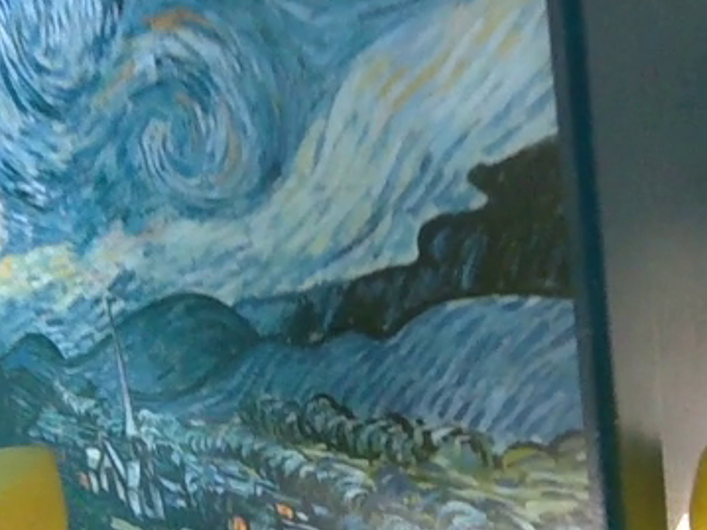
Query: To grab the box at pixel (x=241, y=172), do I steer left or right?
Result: left
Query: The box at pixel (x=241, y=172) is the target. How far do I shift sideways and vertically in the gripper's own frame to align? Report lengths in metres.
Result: 0.016 left, 0.033 up
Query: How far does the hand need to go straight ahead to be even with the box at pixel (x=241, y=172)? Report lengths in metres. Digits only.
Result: 0.018
